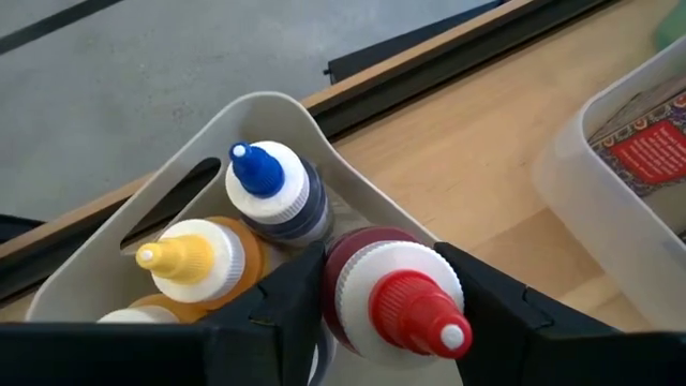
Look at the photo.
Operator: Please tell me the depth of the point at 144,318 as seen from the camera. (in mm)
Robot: 105 millimeters
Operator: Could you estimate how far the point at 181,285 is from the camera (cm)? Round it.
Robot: 10 centimeters
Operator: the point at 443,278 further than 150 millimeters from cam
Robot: no
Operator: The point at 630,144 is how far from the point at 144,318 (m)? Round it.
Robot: 0.23 meters
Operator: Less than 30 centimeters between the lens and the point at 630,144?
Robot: yes
